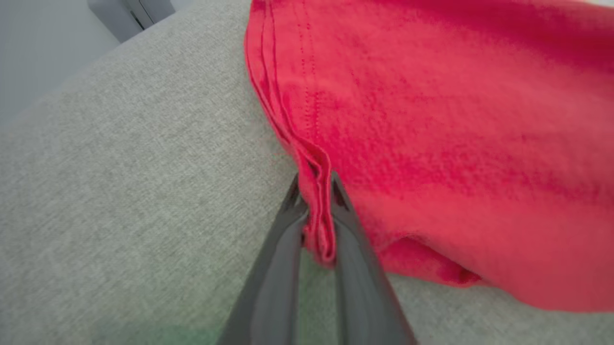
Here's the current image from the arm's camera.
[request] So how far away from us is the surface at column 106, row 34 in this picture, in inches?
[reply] Estimated at 13.9 inches.
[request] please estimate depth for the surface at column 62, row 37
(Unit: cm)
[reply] About 31.5 centimeters.
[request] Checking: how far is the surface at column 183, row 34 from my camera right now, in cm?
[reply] Roughly 14.2 centimeters.
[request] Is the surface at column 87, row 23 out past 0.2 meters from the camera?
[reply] yep
